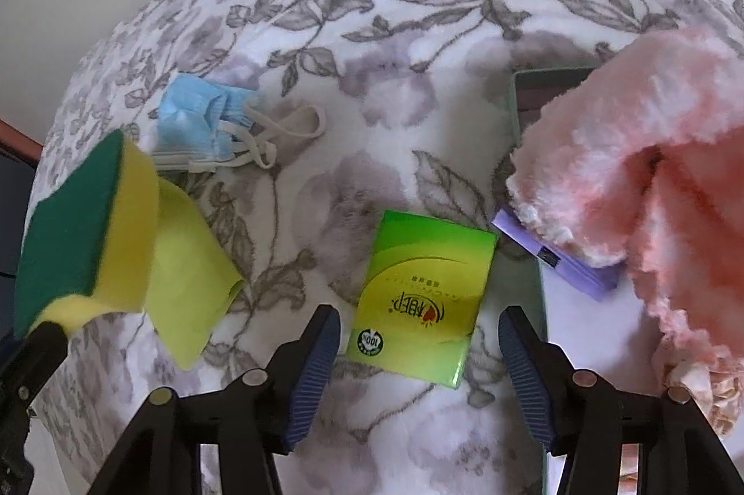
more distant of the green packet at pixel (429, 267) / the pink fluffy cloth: green packet
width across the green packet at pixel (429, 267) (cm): 4.4
